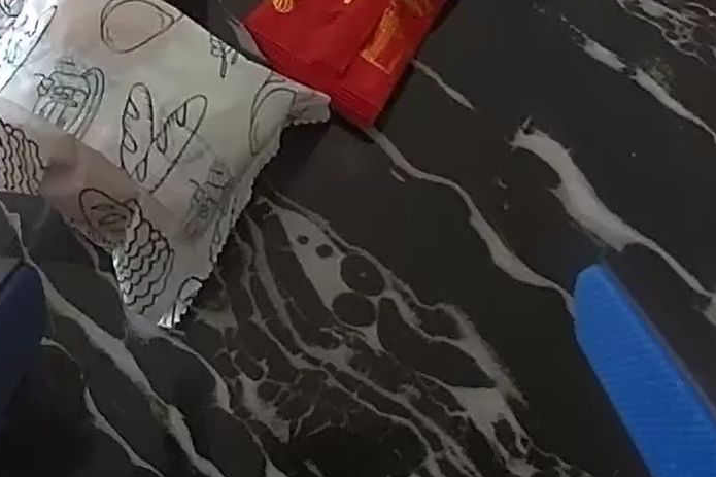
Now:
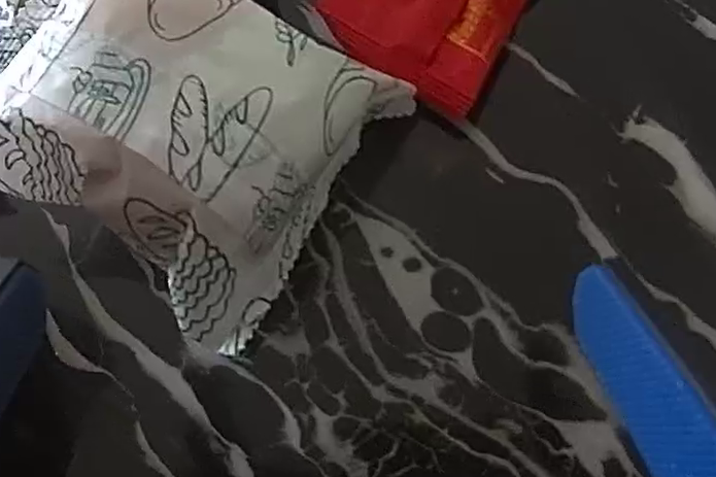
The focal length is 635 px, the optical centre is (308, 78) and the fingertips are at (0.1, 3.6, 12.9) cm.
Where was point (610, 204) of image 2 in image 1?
[499, 203]
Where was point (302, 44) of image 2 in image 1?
[233, 59]
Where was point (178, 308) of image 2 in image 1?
[124, 285]
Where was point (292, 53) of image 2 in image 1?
[224, 66]
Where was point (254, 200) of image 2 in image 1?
[191, 192]
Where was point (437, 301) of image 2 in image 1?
[346, 282]
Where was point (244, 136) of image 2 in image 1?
[183, 137]
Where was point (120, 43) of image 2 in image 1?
[77, 54]
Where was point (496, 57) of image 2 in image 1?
[401, 72]
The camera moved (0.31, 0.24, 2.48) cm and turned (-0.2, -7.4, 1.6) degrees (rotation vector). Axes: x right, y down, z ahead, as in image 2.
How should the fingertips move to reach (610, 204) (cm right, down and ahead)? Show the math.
Match in image 1: (499, 203)
Lens distortion: too large to triangulate
Depth by eye ≈ 15.1 cm
Right of the camera ≈ 7.9 cm
Down from the camera ≈ 3.3 cm
Offset = (right, down, depth) - fingertips = (7.9, 3.3, 15.1) - (0.1, 3.6, 12.9) = (7.8, -0.3, 2.2) cm
Between the fingers? no
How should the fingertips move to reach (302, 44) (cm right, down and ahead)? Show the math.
Match in image 1: (233, 59)
Lens distortion: small
With the camera's turn undone = (233, 59) rotated by (0.2, 7.4, -1.6) degrees = (315, 58)
Parallax in y = 58 - 44 = 14 px
Pixels from centre = 58 - 78 = -20 px
Depth = (focal length * move down - pixels from centre * move ahead) / parallax = (635 * 0.24 - (-20) * 2.48) / 14 = (152.4 - (-49.6)) / 14 = 202 / 14 = 14.4 cm
Right of the camera = (x - centre x) * depth / focal length = (302 - 308) * 14.4 / 635 = -0.1 cm
Down from the camera = (y - centre y) * depth / focal length = (44 - 78) * 14.4 / 635 = -0.8 cm
Offset = (right, down, depth) - fingertips = (-0.1, -0.8, 14.4) - (0.1, 3.6, 12.9) = (-0.2, -4.4, 1.5) cm
Between the fingers? no
